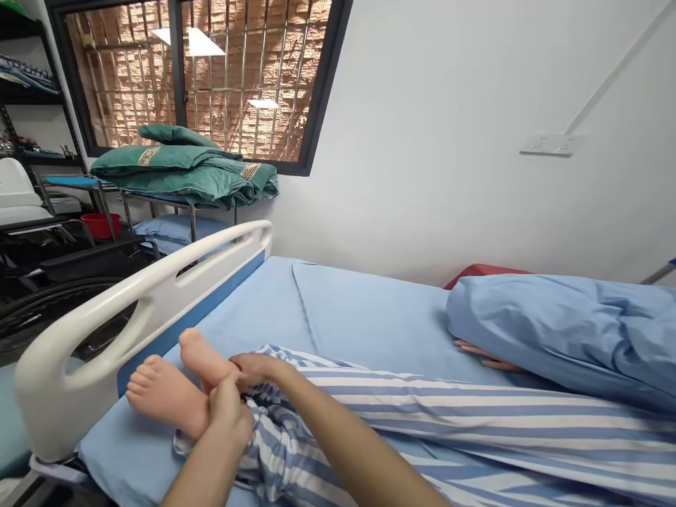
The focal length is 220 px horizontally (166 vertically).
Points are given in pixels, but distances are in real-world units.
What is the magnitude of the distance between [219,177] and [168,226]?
665mm

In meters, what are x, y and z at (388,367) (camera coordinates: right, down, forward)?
(0.102, 0.337, 0.555)

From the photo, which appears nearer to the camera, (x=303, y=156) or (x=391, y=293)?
(x=391, y=293)

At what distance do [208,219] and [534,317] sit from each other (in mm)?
1428

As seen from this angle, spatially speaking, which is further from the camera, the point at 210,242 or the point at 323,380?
the point at 210,242

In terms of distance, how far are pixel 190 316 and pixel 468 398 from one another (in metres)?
0.562

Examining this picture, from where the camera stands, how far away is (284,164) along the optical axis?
127.8cm

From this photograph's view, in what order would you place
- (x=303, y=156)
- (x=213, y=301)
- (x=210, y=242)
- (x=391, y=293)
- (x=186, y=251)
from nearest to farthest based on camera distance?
(x=186, y=251)
(x=210, y=242)
(x=213, y=301)
(x=391, y=293)
(x=303, y=156)

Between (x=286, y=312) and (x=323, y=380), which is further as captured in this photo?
(x=286, y=312)

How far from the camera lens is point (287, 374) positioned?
1.060ft

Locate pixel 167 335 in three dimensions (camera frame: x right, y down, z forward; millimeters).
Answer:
(-343, 228, 367)

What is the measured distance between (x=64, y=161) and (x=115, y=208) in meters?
0.565

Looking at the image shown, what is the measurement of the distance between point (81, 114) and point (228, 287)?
210.4 cm

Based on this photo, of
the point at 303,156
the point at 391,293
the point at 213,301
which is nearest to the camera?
the point at 213,301

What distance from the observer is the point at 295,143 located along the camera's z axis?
194.0 cm

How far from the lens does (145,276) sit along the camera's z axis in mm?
283

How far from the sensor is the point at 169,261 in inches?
13.15

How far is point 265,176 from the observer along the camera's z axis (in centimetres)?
107.4

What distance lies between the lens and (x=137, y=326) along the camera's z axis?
293mm

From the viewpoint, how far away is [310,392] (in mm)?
298

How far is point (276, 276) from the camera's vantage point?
2.698 feet

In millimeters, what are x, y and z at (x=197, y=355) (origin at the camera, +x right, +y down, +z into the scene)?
(-230, 229, 316)

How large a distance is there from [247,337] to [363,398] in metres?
0.290
